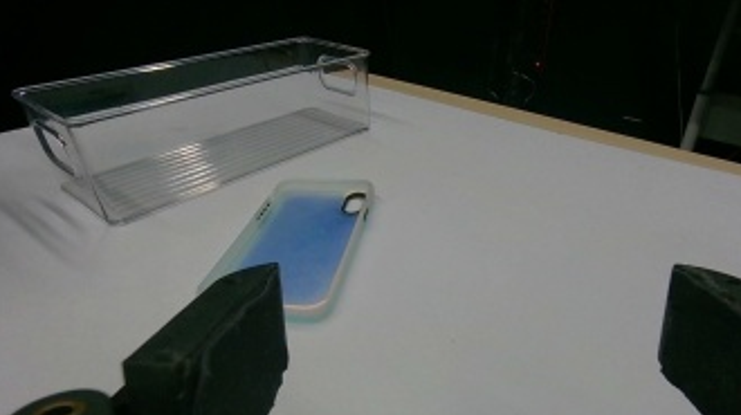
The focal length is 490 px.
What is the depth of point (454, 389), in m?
0.222
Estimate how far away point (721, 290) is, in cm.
8.1
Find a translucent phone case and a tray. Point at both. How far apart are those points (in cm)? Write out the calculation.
Translucent phone case: pixel (299, 232), depth: about 32.6 cm
Tray: pixel (158, 131), depth: about 33.1 cm
Offset across the image: about 12.1 cm
Depth offset = 33.1 - 32.6 = 0.5 cm
Straight-line distance = sqrt(offset across the image^2 + depth offset^2) = sqrt(12.1^2 + 0.5^2) = 12.1 cm
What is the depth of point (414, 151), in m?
0.444
